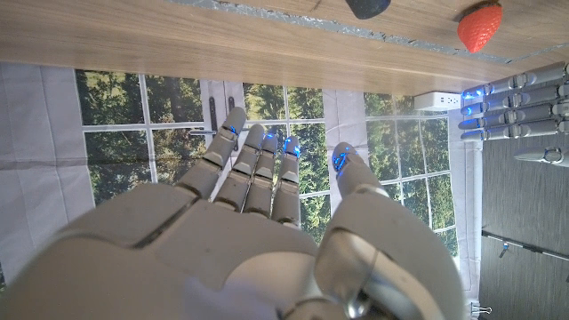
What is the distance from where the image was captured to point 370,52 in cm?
36.8

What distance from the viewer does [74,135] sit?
0.403m

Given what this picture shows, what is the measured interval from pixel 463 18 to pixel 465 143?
68.1 cm

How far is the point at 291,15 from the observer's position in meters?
0.260

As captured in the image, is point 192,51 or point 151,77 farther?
point 151,77

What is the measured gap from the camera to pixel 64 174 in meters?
0.401

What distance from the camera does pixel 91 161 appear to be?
41.3 cm

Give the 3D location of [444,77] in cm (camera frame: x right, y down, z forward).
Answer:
(40.5, -21.4, 51.4)

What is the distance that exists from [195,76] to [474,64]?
61.5 centimetres

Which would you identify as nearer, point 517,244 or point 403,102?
point 403,102

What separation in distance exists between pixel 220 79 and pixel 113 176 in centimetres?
30.3

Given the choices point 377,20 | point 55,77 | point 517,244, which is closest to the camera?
point 377,20

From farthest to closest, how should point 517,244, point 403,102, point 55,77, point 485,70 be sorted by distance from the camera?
point 517,244, point 403,102, point 485,70, point 55,77

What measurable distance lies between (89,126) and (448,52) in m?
0.723

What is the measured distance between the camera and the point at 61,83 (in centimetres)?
39.3

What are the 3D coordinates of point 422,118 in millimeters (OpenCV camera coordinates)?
(478, -159, 705)

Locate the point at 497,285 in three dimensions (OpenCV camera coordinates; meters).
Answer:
(1.522, 0.796, 1.448)

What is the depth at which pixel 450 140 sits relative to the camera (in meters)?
0.752

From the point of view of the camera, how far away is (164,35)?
11.52 inches

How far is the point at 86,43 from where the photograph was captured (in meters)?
0.307

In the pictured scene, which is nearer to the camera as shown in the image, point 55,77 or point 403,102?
point 55,77

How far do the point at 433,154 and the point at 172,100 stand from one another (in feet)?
2.770

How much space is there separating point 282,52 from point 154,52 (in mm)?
221
